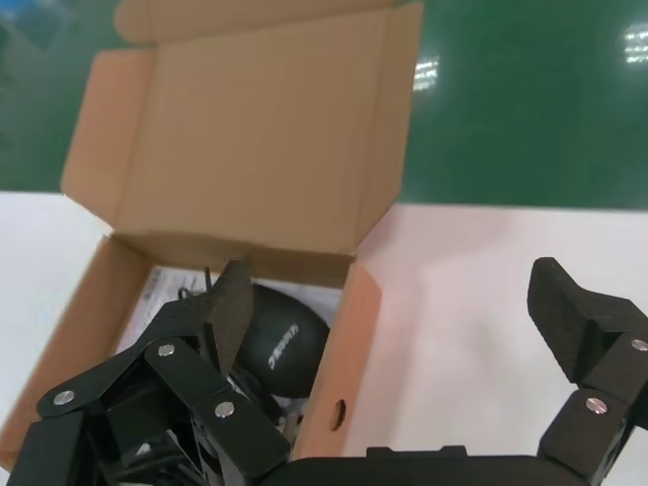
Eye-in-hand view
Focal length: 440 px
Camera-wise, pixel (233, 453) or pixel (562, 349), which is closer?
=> That's pixel (233, 453).
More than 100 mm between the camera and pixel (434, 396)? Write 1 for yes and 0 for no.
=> 1
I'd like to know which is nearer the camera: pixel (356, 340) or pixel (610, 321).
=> I'd say pixel (610, 321).
